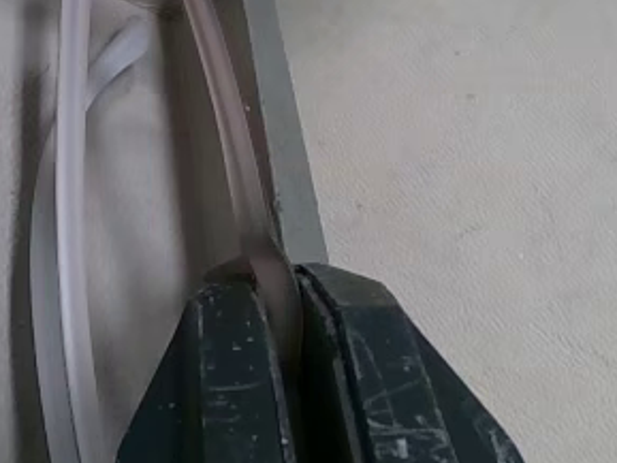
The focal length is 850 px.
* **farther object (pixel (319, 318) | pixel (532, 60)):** pixel (532, 60)
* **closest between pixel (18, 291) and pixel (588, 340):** pixel (18, 291)
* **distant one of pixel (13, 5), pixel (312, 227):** pixel (13, 5)
